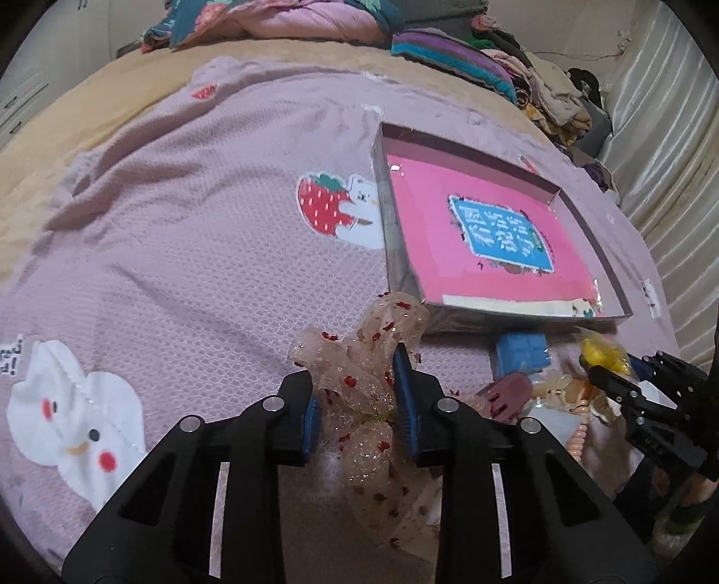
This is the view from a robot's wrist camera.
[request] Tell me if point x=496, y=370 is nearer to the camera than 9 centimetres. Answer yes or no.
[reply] No.
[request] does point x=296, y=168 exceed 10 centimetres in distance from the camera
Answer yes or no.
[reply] Yes.
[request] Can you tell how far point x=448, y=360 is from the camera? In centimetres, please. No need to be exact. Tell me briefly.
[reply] Roughly 17 centimetres from the viewpoint.
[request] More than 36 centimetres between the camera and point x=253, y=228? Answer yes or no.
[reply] No.
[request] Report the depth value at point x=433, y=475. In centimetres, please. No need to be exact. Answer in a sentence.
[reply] Point x=433, y=475 sits about 8 centimetres away.
